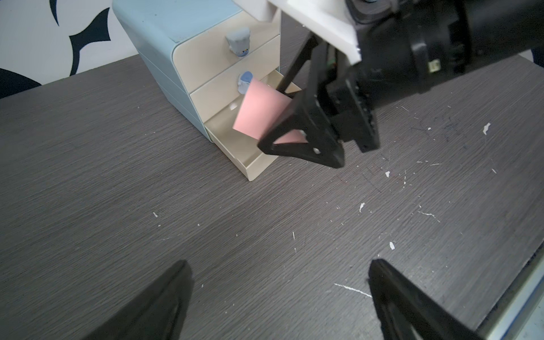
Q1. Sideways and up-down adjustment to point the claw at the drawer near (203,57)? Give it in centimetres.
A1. 8.4 centimetres left / 9.1 centimetres up

